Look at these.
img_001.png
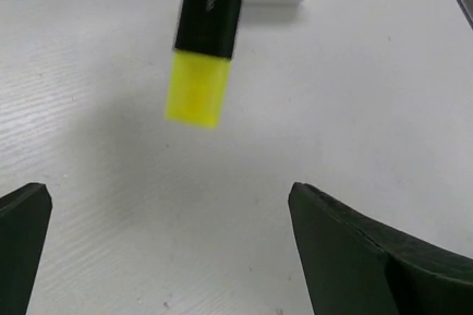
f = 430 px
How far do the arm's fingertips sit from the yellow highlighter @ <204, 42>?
Around 2.7 inches
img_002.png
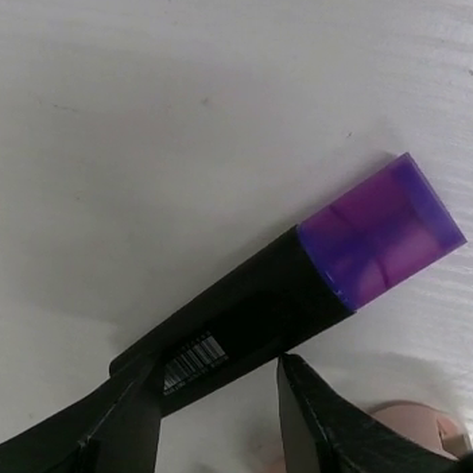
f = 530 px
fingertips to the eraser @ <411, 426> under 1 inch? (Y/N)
N
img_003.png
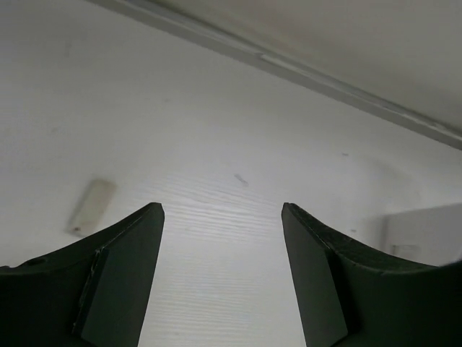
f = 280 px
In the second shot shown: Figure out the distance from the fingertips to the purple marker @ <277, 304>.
Around 1.0 inches
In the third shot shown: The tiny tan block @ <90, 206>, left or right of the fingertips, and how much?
5.1 inches left
